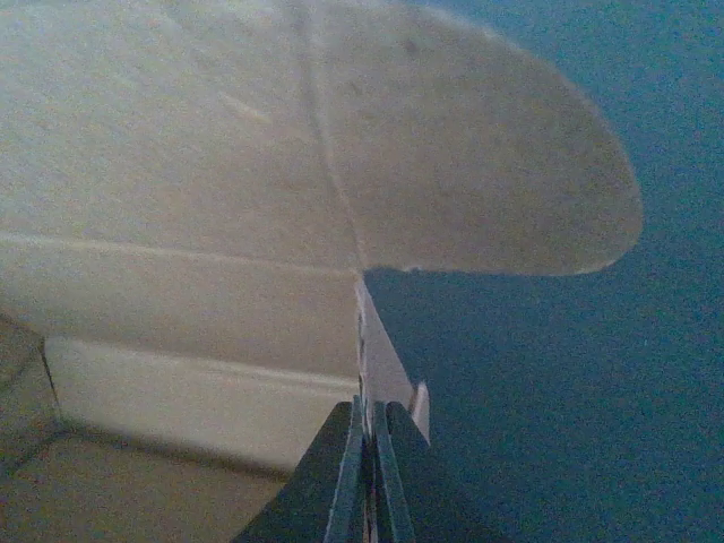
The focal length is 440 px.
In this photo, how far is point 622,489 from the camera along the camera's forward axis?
0.16m

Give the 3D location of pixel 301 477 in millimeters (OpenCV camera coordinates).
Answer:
(-8, 29, 62)

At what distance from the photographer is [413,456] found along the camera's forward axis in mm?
68

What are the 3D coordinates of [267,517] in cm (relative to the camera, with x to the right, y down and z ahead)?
(-1.1, 3.0, 5.3)

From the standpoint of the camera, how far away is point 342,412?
0.09m

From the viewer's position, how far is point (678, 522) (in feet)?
0.50

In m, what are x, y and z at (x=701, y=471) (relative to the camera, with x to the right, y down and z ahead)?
(0.126, 0.073, 0.161)

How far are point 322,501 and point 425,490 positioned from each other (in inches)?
0.54

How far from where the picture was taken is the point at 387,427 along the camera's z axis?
79 millimetres

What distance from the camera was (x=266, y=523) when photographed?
0.170 ft

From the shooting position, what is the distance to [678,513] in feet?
0.51

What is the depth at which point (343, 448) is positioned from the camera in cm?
7.3

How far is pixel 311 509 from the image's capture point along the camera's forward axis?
55 millimetres
